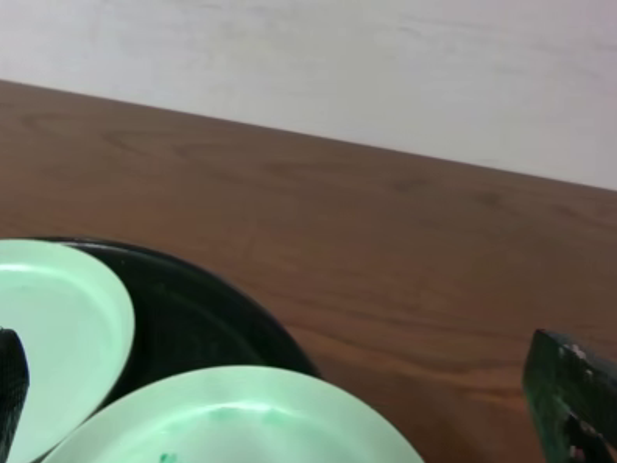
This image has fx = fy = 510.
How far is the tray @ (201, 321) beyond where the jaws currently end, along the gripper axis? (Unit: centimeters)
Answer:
About 19.5cm.
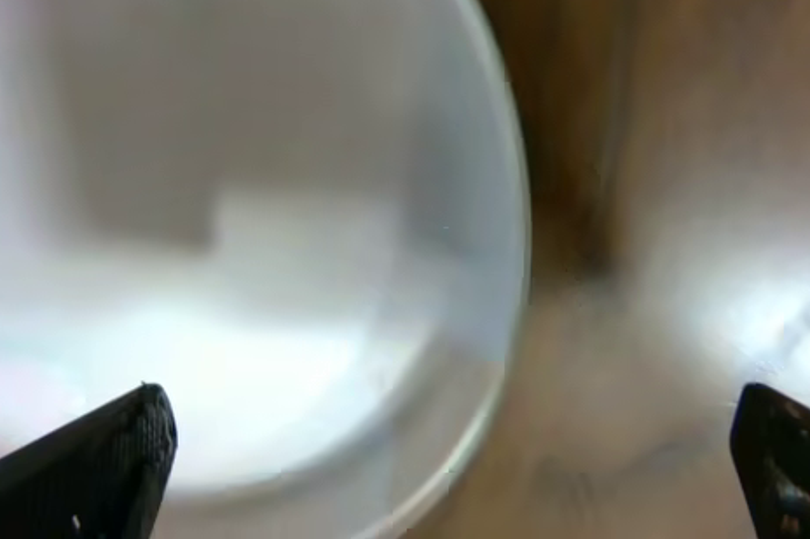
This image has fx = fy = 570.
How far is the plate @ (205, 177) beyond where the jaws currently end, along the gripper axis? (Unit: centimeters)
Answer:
About 5.3cm.
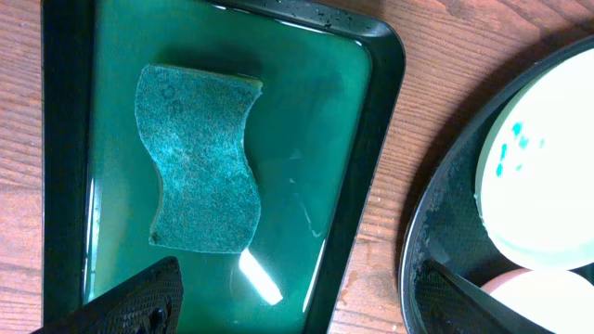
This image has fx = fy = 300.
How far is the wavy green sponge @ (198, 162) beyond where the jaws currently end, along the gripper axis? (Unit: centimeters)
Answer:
About 9.3cm.
